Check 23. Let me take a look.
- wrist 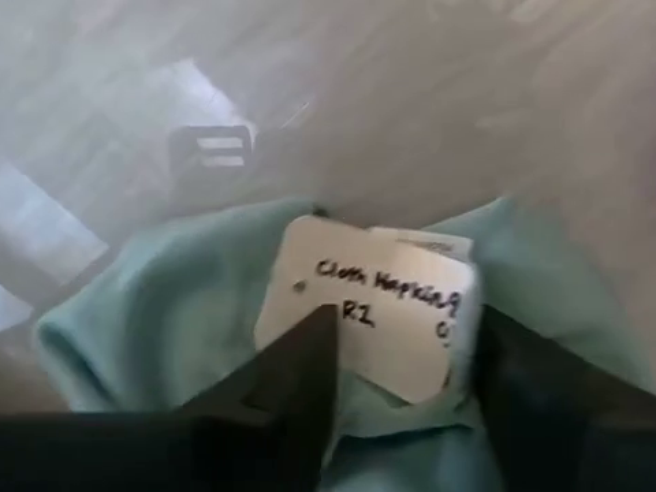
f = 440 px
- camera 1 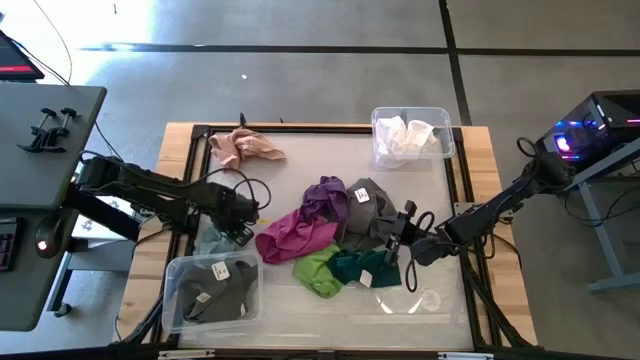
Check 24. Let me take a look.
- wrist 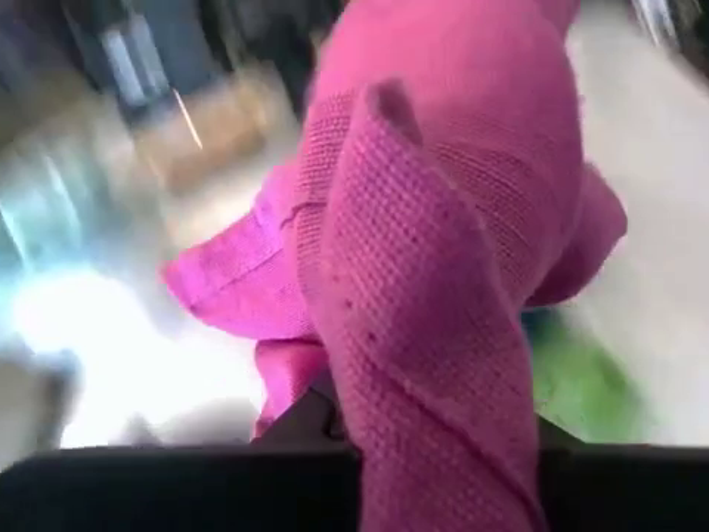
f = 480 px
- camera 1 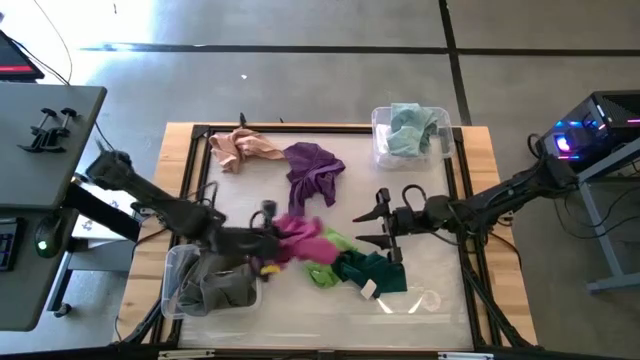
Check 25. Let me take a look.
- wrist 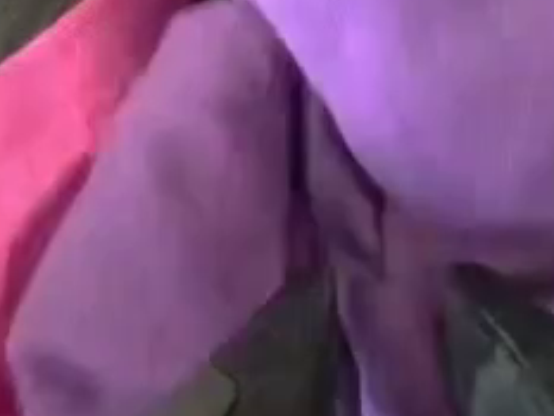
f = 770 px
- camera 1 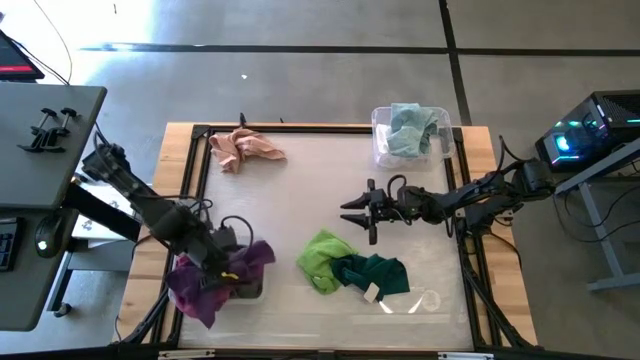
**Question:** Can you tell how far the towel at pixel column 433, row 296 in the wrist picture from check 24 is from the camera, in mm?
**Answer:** 64

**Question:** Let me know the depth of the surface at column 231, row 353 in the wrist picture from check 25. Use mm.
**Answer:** 77

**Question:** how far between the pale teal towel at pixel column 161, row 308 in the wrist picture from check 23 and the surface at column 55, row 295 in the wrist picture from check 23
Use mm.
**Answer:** 36

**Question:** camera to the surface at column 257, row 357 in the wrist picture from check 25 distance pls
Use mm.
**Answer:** 75

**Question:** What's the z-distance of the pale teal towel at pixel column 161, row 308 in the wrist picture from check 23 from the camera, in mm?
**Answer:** 117

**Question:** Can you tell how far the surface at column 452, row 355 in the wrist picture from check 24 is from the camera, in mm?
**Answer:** 65

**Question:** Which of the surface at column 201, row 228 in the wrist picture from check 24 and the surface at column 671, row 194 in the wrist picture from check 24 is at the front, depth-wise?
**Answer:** surface at column 671, row 194 in the wrist picture from check 24

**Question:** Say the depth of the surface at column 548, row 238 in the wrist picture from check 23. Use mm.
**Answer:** 111

